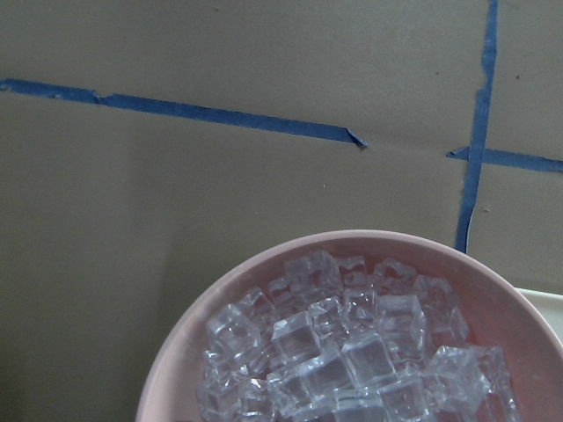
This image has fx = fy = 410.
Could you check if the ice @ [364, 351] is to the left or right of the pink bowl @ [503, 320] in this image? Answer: left
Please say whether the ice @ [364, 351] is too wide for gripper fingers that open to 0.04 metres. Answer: no
